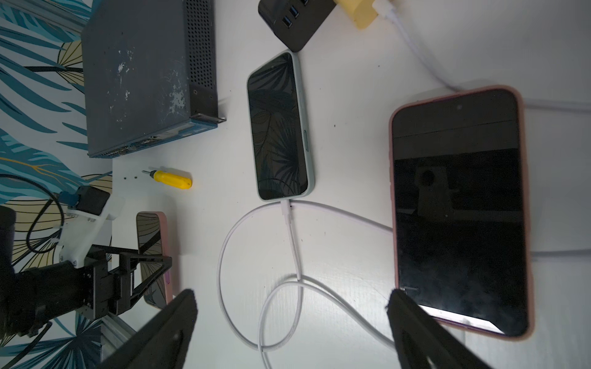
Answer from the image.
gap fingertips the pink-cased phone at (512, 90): 0.173 meters.
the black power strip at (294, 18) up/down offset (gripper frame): Up by 0.129 meters.
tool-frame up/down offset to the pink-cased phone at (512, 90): Up by 0.078 meters.
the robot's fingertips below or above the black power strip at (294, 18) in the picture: Below.
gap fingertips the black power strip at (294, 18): 0.217 meters.
